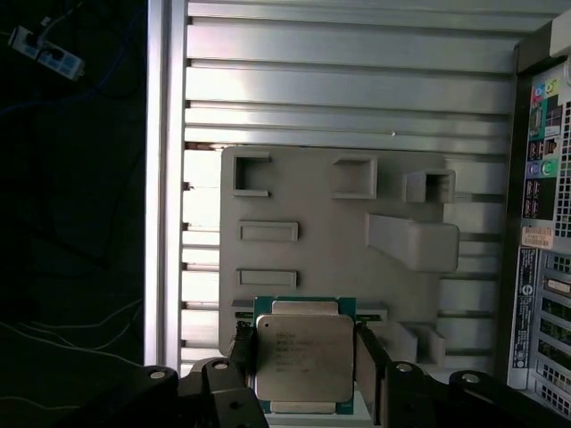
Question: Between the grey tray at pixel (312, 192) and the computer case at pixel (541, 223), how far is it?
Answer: 20cm

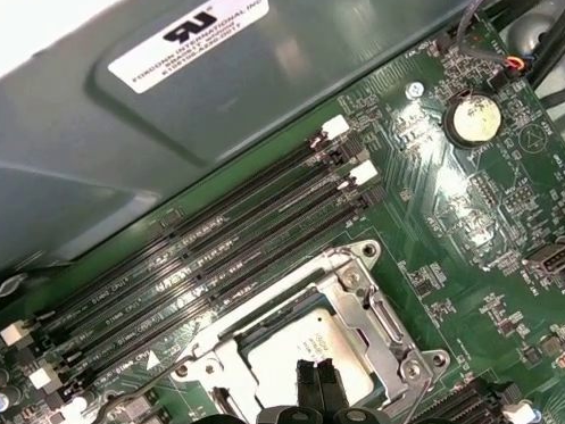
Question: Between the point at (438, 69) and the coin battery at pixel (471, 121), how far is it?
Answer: 3cm

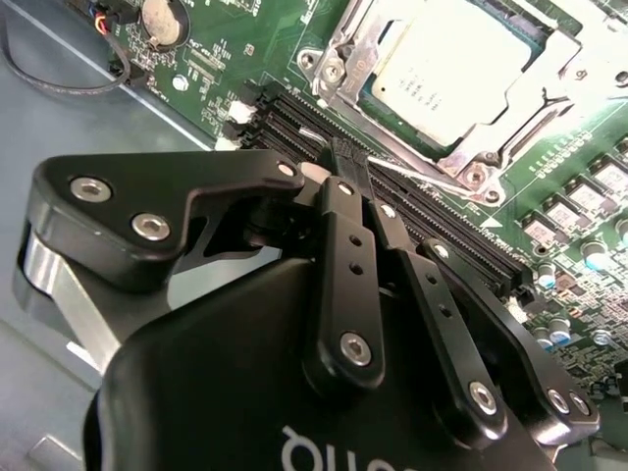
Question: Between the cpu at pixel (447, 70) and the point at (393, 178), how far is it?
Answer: 5cm

